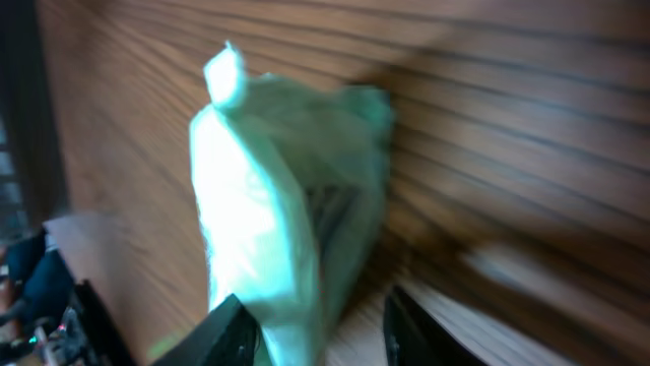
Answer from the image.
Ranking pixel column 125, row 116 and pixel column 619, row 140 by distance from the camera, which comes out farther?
pixel column 125, row 116
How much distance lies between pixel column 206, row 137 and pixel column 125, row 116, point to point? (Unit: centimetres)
roughly 18.6 cm
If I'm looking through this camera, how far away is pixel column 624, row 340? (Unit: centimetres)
roughly 7.3 cm
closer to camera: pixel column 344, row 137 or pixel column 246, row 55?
pixel column 344, row 137
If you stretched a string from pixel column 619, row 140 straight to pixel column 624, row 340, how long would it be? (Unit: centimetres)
roughly 4.4 cm
